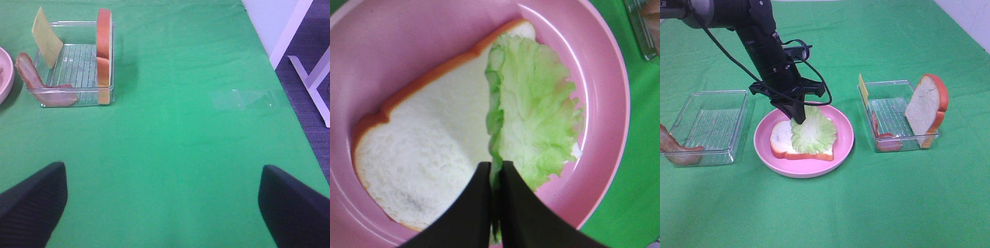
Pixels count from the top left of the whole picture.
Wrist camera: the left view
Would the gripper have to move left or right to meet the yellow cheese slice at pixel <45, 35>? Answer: left
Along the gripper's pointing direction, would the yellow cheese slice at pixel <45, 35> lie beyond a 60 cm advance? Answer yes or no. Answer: No.
